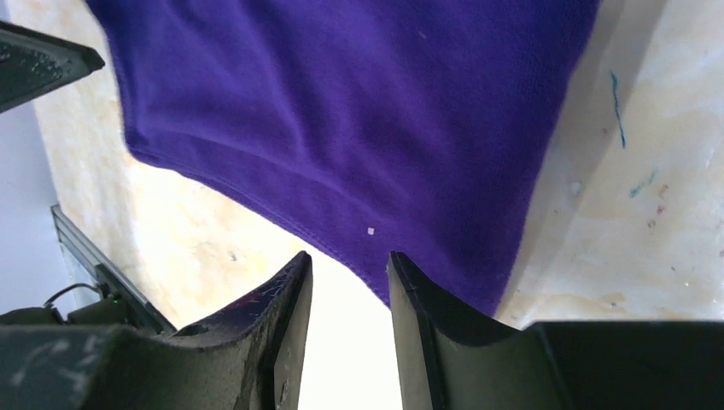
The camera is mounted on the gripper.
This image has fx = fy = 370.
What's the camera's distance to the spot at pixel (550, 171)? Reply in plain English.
Looks like 13.5 cm.
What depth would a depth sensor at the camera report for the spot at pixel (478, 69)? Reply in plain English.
Estimated at 13.3 cm.
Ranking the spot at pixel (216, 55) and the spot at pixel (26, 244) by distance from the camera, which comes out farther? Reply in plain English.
Farther: the spot at pixel (26, 244)
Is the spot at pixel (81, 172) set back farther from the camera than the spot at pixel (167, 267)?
yes
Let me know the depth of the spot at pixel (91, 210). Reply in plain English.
I'd estimate 52.3 cm.
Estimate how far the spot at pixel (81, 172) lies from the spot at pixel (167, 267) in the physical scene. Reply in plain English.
23.5 cm
